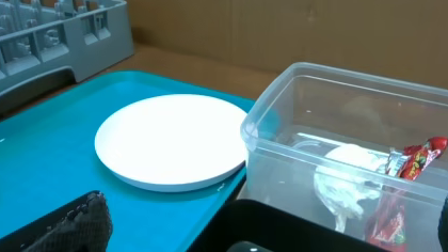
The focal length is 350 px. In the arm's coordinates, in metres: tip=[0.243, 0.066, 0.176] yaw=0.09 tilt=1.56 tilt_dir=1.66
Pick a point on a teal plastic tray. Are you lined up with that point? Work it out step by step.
Teal plastic tray: pixel (21, 167)
Spot straight below the gripper: below the picture
Error right in the picture ≈ -0.257 m
Error up in the picture ≈ 0.225 m
Picture right, in the arm's axes = (cos(yaw), sin(yaw)) = (cos(0.09), sin(0.09)) = (0.996, 0.090)
Picture up, in the arm's axes = (-sin(yaw), cos(yaw)) = (-0.090, 0.996)
Move = error right × picture right + error up × picture up = -0.257 × (0.996, 0.090) + 0.225 × (-0.090, 0.996) = (-0.276, 0.201) m
Goal = tip + move = (0.243, 0.066) + (-0.276, 0.201) = (-0.033, 0.267) m
Length of the move = √((-0.276)² + 0.201²) = 0.341 m
Lined up (within 0.02 m)? 0.341 ≥ 0.02, so no
